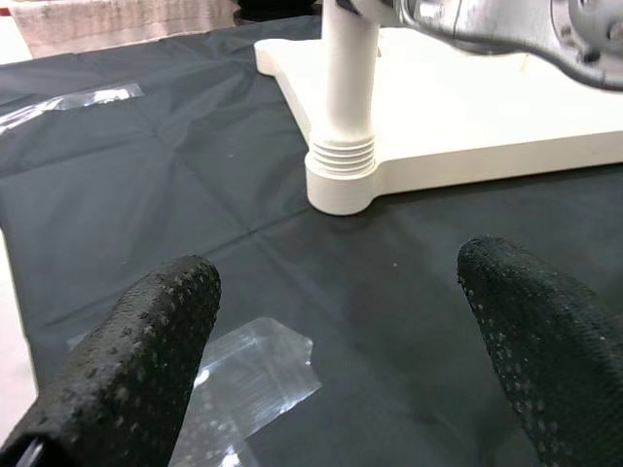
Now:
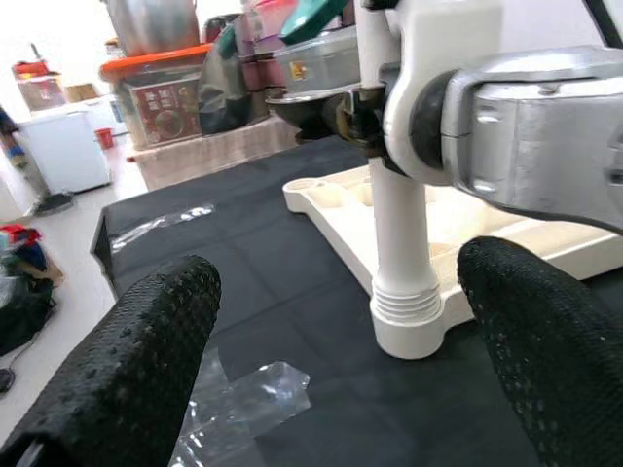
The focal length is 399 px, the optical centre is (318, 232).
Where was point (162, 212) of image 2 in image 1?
[60, 90]
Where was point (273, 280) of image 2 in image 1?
[237, 197]
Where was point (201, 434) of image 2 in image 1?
hidden
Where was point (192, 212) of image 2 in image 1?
[104, 94]
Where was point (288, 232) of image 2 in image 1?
[248, 132]
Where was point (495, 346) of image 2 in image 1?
on the gripper
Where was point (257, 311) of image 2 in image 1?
[221, 241]
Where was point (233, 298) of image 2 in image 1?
[183, 219]
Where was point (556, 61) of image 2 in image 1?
out of view
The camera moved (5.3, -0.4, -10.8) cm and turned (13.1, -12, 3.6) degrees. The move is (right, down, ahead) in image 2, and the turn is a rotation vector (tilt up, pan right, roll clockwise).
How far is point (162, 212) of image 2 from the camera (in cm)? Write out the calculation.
Match in image 1: (60, 90)
Lens distortion: small
Corrected for the turn = (60, 90) rotated by (-13.1, 12, -3.6) degrees = (170, 207)
Disparity in x = 170 - 162 = 8 px, too small to triangulate
Depth by eye ≈ 68.9 cm
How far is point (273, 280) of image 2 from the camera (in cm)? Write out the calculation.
Match in image 1: (237, 197)
Lens distortion: small
Corrected for the turn = (237, 197) rotated by (-13.1, 12, -3.6) degrees = (323, 291)
Disparity in x = 323 - 273 = 50 px
Pixels from centre = 323 - 318 = 5 px
Depth = (focal length × move right - pixels from centre × move ahead) / disparity = (399 × 5.3 - 5 × (-10.8)) / 50 = (2114.7 - (-54)) / 50 = 2168.7 / 50 = 43.4 cm
